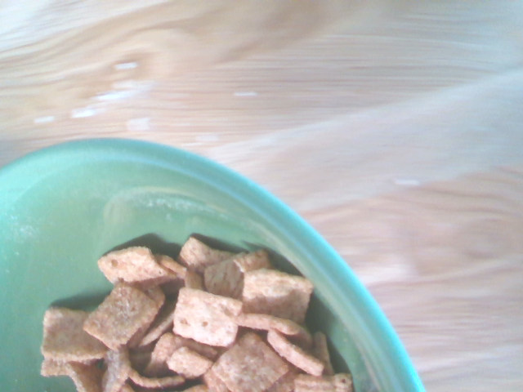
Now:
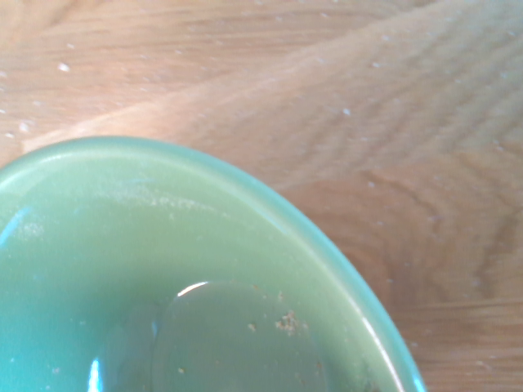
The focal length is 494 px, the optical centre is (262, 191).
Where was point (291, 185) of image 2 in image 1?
[446, 175]
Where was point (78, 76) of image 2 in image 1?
[261, 99]
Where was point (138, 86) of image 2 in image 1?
[316, 108]
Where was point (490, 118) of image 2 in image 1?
out of view
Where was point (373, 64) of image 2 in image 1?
[499, 98]
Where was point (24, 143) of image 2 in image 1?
[205, 149]
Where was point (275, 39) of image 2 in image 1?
[429, 80]
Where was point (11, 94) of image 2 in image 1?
[192, 111]
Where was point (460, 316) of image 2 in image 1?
out of view
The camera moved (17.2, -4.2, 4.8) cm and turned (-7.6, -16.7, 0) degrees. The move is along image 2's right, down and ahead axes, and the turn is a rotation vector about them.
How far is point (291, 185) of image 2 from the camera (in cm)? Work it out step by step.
Same point in image 1: (446, 175)
Lens distortion: small
Without the rotation = (446, 175) rotated by (7.6, 16.7, 0) degrees = (641, 99)
Disparity in x = 641 − 291 = 350 px
Pixels from centre = 641 − 262 = 379 px
Depth = (focal length × move right − pixels from centre × move ahead) ÷ disparity = (494 × 17.2 − 379 × 4.8) ÷ 350 = (8496.8 − 1819.2) ÷ 350 = 6677.6 ÷ 350 = 19.1 cm
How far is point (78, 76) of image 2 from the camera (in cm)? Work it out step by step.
Same point in image 1: (261, 99)
Lens distortion: small
Without the rotation = (261, 99) rotated by (7.6, 16.7, 0) degrees = (412, 23)
Disparity in x = 412 − 78 = 334 px
Pixels from centre = 412 − 262 = 150 px
Depth = (focal length × move right − pixels from centre × move ahead) ÷ disparity = (494 × 17.2 − 150 × 4.8) ÷ 334 = (8496.8 − 720) ÷ 334 = 7776.8 ÷ 334 = 23.3 cm
